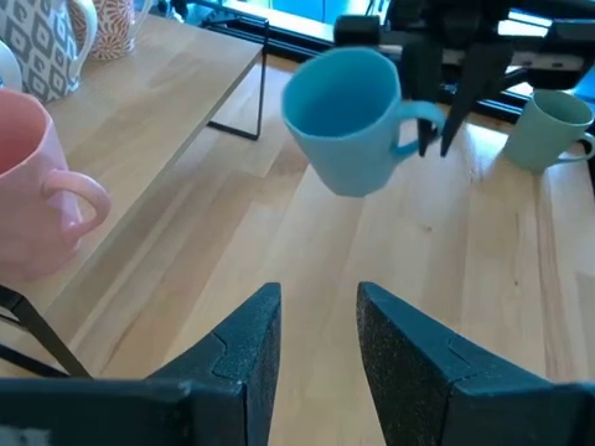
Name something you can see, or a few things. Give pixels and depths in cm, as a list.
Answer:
- mug (348, 118): 33.1 cm

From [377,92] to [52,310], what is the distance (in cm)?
27.5

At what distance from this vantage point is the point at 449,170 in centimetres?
62.8

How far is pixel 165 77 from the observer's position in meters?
0.433

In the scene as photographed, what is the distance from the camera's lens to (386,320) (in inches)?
3.26

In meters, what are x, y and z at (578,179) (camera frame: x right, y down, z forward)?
(0.451, -0.070, 0.660)

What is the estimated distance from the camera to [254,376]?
0.063 m

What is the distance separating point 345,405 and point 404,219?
0.864 feet

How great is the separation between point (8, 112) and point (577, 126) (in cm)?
66.3

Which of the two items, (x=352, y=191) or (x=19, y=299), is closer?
(x=19, y=299)

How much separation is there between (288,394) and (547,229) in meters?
0.437

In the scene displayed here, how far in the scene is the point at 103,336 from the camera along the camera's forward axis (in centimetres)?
39.3

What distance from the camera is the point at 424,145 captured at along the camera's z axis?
0.299 metres

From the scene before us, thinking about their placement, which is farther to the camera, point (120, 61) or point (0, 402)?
point (120, 61)

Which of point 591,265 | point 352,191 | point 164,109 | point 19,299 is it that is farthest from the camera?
point 591,265

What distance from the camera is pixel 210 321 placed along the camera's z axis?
0.420 metres

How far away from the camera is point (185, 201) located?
0.519 metres

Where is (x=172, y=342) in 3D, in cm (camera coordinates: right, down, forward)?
(-12.7, 12.2, 39.9)
